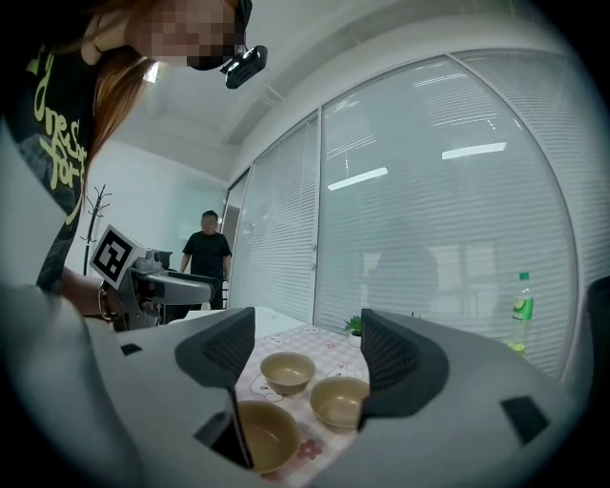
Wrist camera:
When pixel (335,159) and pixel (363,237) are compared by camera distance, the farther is pixel (335,159).
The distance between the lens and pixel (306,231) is 32 inches.
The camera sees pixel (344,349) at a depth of 16 inches.
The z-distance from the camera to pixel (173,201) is 69 inches.
